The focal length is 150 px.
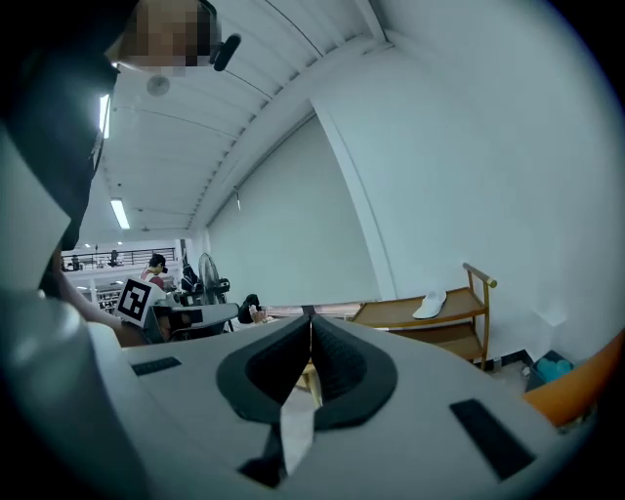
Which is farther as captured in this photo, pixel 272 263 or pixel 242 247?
pixel 242 247

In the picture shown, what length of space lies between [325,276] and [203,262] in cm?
129.2

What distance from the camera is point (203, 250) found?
118.79 inches

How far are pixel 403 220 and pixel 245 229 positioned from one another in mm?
2027

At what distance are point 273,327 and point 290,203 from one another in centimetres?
153.4

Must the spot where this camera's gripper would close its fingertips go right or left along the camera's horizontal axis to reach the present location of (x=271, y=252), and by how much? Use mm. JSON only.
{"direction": "left", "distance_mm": 505}

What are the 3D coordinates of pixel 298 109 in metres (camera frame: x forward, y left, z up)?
(1.208, 0.165, 1.420)

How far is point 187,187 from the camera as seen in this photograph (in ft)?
6.97

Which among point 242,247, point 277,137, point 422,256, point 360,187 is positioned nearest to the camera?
point 422,256

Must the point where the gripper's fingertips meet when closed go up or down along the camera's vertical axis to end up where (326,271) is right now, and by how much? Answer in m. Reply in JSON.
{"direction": "down", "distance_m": 0.175}

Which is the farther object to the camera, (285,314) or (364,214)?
(285,314)

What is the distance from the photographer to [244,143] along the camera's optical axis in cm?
157.7

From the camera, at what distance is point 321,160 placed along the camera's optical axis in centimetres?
126.1

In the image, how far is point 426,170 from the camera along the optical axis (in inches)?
26.72

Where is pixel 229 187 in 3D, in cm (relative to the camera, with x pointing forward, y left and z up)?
(215.0, 140.4, 98.5)

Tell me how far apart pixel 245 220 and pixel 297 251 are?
1108 mm

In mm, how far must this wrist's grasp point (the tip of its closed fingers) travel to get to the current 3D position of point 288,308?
1921

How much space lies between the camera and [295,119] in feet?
4.34

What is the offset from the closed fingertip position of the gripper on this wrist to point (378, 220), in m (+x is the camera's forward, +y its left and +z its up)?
(0.775, -0.410, 0.220)

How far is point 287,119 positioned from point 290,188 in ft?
2.60

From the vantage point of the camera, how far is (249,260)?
2.08 metres

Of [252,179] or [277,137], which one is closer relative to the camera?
[277,137]

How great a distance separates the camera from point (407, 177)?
2.455 feet

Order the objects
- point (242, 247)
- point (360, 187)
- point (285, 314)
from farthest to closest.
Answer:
point (242, 247), point (285, 314), point (360, 187)

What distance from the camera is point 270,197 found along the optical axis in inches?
66.90

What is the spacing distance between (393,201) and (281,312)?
73.88 inches

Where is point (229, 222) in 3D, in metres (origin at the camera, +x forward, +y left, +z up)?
(2.398, 1.490, 0.435)
